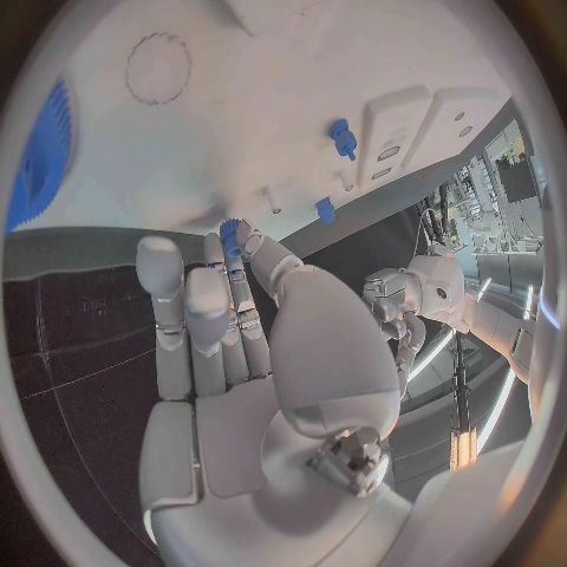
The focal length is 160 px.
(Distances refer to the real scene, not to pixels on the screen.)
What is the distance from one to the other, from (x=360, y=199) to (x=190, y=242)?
26.1 centimetres

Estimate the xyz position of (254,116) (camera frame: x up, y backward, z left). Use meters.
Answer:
(0.067, -0.062, 0.012)

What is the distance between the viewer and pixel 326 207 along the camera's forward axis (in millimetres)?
185

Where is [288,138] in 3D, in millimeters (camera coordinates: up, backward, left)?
(73, -84, -7)

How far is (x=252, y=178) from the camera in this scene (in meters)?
0.11

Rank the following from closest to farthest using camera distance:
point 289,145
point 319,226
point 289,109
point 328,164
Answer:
point 289,109 → point 289,145 → point 328,164 → point 319,226

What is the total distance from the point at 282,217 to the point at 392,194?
24.7cm

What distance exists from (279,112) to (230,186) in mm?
55

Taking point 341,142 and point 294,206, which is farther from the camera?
point 294,206

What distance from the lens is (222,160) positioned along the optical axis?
3.16 inches

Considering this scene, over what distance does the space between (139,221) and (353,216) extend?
373mm

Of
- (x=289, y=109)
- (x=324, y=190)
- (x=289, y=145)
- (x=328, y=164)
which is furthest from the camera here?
(x=324, y=190)

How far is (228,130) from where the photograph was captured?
6.4 cm

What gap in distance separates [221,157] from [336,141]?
0.240ft

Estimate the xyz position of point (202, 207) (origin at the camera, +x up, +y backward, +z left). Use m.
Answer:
(0.048, -0.113, 0.060)

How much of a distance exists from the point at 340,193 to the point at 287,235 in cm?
11.9

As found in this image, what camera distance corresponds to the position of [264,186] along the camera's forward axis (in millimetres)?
123

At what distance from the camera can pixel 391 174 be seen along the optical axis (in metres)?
0.15

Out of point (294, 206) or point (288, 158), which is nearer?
point (288, 158)

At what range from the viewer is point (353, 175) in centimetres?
15.2

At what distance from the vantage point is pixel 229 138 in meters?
0.07

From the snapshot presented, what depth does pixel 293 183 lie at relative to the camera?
13.5cm

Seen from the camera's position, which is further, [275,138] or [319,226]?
[319,226]
